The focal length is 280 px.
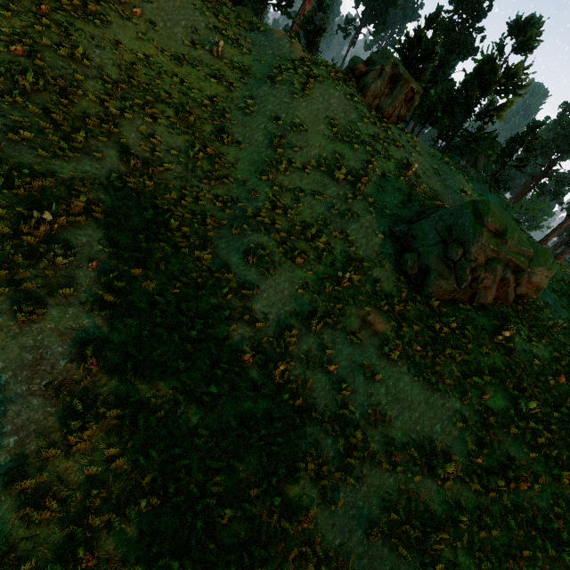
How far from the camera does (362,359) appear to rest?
372 inches

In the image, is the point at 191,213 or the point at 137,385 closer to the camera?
the point at 137,385

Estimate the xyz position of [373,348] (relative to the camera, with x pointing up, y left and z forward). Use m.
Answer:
(-2.15, -3.00, 9.64)

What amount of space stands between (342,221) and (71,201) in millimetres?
9380

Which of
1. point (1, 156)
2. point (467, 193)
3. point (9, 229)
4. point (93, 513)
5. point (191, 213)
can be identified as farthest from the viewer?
point (467, 193)

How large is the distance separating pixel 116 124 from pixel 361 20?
78.3 meters

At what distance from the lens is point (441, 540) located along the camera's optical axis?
7.75m

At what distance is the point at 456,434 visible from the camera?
8.99 metres

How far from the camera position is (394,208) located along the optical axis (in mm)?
12961

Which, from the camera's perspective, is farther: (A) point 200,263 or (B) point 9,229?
(A) point 200,263

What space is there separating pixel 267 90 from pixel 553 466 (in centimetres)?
1777

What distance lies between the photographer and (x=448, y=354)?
33.0 ft

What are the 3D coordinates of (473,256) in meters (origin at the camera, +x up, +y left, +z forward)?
(1.03, -6.92, 10.47)

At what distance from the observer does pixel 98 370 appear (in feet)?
21.4

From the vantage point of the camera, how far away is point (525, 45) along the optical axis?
20203mm

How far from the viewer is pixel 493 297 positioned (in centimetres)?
1151

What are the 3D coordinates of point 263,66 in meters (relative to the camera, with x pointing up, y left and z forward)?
(10.76, 1.07, 14.03)

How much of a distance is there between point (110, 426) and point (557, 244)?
59070 millimetres

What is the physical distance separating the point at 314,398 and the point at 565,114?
7965 cm

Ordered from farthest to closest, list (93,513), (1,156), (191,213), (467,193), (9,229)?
1. (467,193)
2. (191,213)
3. (1,156)
4. (9,229)
5. (93,513)

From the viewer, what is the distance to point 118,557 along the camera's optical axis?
18.2 feet

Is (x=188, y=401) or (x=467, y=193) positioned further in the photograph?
(x=467, y=193)

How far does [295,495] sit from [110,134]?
1272 cm
